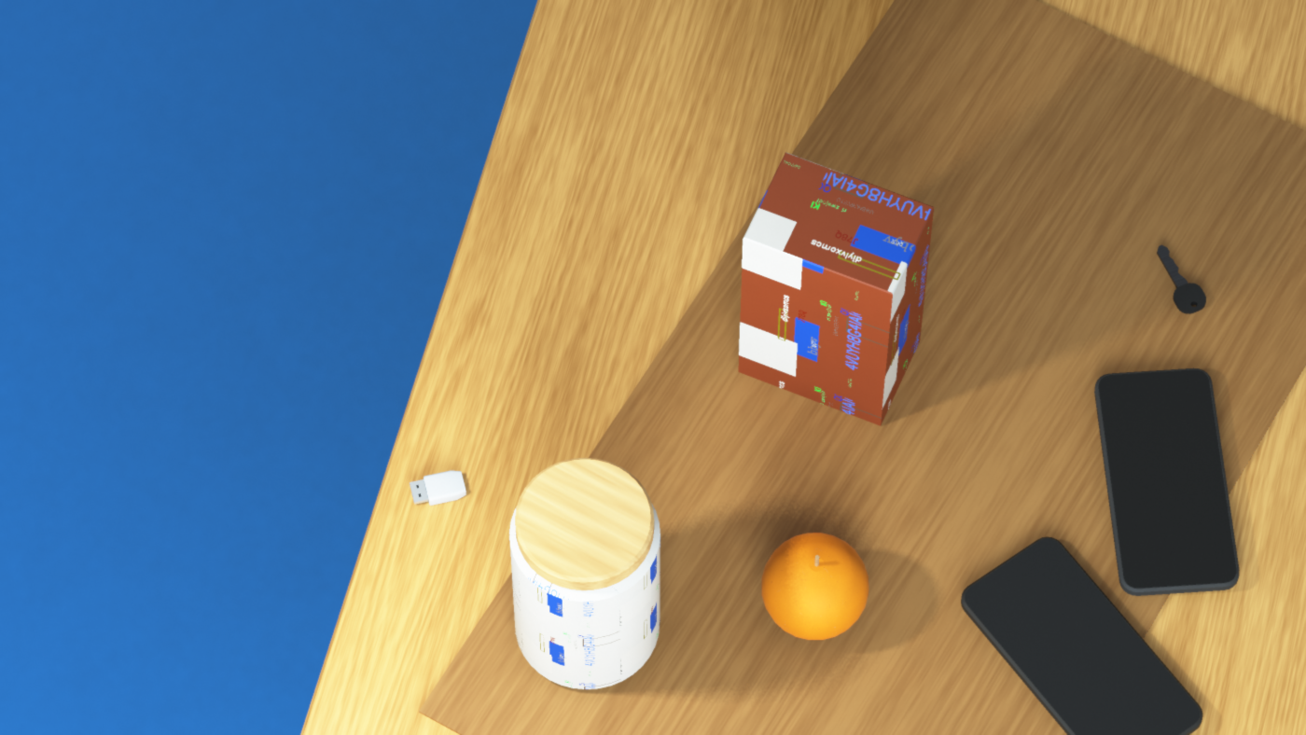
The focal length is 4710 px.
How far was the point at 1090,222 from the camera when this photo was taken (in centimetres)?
296.0

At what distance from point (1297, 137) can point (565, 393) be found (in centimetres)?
49.8

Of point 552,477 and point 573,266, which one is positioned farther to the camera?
point 573,266

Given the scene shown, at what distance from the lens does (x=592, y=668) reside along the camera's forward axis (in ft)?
9.10

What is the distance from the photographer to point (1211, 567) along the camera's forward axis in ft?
9.30

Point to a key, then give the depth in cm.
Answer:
(1184, 288), 293.3 cm

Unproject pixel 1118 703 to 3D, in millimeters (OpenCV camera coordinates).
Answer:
(276, 200, 2793)

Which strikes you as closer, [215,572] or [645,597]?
[645,597]

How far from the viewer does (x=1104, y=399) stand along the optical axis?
289.0cm

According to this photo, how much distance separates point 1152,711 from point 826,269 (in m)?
0.33

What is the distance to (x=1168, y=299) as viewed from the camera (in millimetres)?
2933

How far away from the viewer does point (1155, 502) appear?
9.372 ft

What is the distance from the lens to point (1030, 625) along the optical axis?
2.82 meters

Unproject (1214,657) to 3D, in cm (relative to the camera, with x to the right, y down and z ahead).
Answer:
(33.6, 17.3, 281.9)

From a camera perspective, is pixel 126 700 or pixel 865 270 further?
pixel 126 700

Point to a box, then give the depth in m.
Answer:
(833, 287), 2.767 m

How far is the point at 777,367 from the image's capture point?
9.454 ft

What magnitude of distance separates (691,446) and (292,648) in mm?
846

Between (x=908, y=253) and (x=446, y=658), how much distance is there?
0.37 meters
